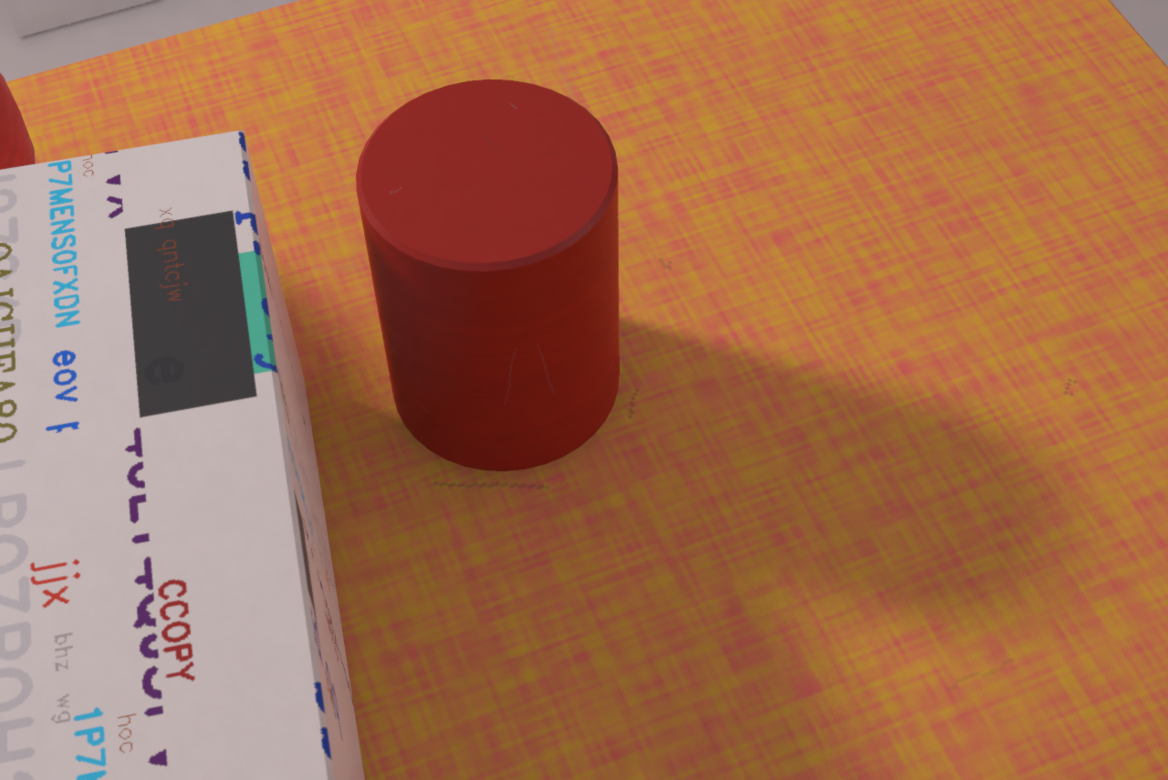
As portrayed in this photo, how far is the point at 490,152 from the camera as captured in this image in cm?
31.0

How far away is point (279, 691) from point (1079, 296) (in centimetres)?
20.2

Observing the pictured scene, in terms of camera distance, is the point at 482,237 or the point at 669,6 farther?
the point at 669,6

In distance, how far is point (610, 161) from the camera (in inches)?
12.12

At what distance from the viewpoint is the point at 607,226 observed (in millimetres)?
306

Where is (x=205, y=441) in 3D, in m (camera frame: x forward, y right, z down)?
(0.261, -0.055, 0.008)

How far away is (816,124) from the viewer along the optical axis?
0.397 meters

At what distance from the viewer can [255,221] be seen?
0.287 m

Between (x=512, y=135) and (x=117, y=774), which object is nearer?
(x=117, y=774)

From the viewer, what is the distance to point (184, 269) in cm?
28.1

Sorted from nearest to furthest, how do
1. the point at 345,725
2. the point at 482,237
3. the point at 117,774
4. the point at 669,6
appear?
the point at 117,774, the point at 345,725, the point at 482,237, the point at 669,6

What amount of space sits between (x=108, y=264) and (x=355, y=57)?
0.145 metres

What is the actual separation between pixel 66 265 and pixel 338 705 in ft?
0.269

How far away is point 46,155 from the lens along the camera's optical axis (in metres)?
0.396

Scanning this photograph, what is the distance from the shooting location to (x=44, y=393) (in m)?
0.267

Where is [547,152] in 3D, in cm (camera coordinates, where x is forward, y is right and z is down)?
(30.9, -0.6, -4.1)

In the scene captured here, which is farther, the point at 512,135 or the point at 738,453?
the point at 738,453

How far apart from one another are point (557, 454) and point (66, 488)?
0.362ft

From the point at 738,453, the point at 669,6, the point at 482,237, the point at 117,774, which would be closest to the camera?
the point at 117,774

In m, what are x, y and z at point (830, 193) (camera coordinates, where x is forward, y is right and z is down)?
(0.385, 0.053, -0.043)

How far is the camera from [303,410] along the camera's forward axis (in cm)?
32.9

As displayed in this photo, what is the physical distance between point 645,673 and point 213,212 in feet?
0.362

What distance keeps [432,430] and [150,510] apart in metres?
0.091
